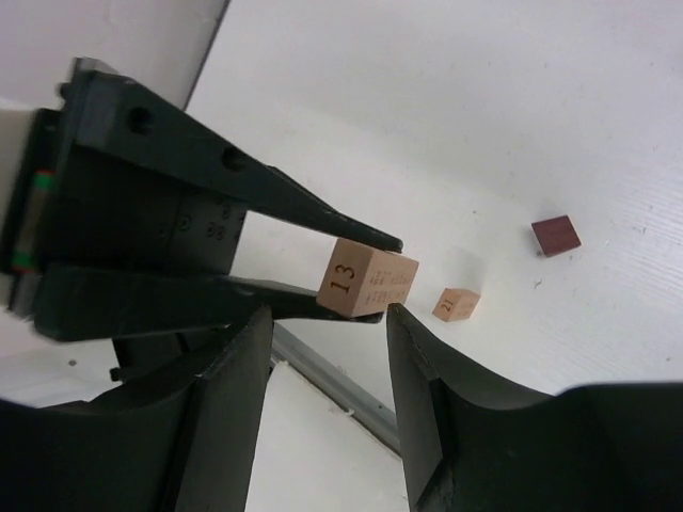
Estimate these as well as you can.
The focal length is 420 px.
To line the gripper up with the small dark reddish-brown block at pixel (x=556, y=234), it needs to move 7.3 in to the right.
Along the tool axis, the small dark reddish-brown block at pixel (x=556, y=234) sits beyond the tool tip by 6.4 in.
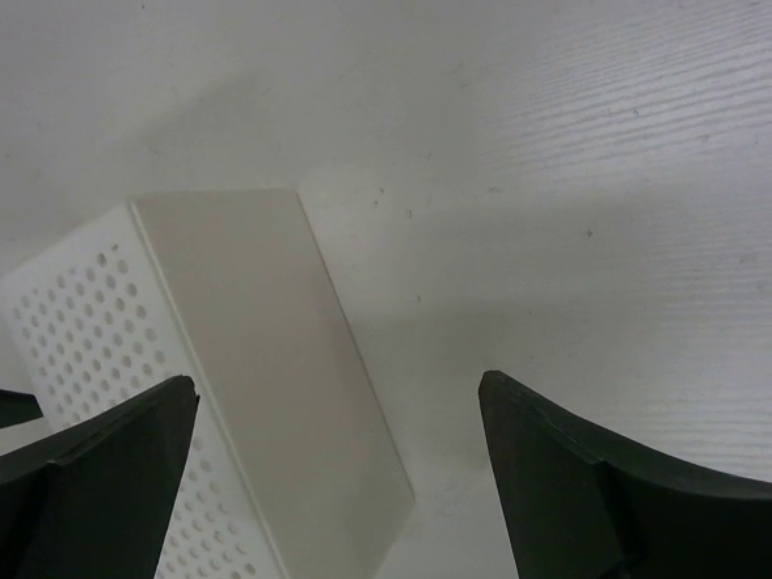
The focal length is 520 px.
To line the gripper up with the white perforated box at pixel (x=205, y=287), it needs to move 2.1 in to the left.
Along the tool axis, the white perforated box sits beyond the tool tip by 2.4 in.
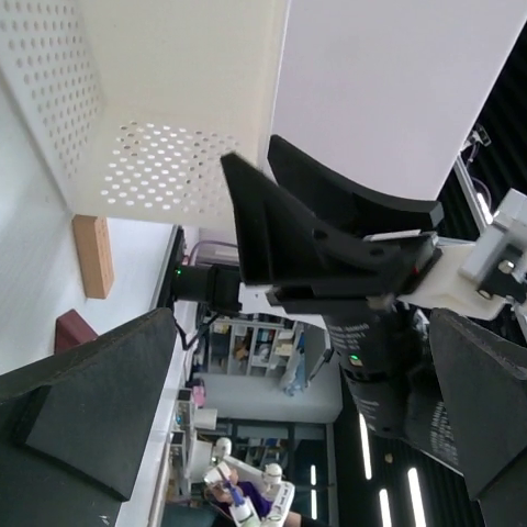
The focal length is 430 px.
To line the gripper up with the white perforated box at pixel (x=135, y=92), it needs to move 4.8 in to the left.
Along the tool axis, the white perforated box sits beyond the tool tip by 8.3 in.
